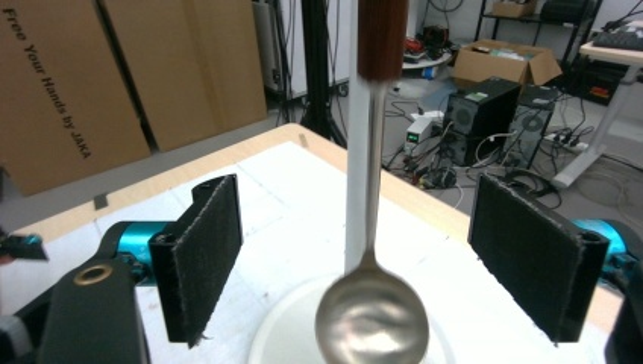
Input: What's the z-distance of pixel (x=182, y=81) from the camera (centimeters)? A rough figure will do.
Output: 198 centimeters
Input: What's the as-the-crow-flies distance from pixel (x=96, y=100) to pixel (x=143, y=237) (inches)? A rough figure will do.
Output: 83 inches
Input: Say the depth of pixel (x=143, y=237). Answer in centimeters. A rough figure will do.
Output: 7 centimeters
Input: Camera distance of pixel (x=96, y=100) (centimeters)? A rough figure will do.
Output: 177 centimeters
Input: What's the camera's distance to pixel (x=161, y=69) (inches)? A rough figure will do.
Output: 74 inches
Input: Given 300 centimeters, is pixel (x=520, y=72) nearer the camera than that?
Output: Yes
